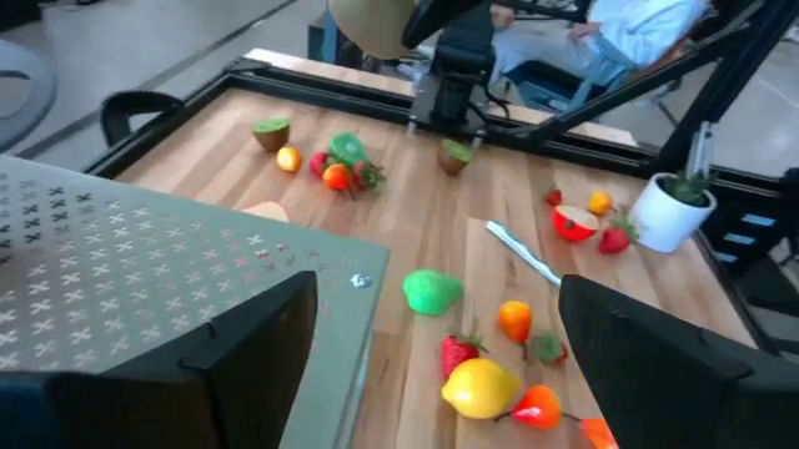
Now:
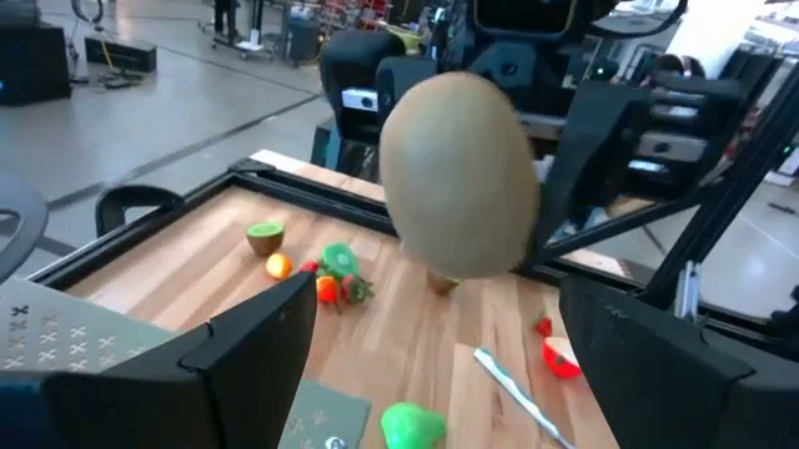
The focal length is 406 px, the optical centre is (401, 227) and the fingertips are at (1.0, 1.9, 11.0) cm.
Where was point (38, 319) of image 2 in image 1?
[74, 198]
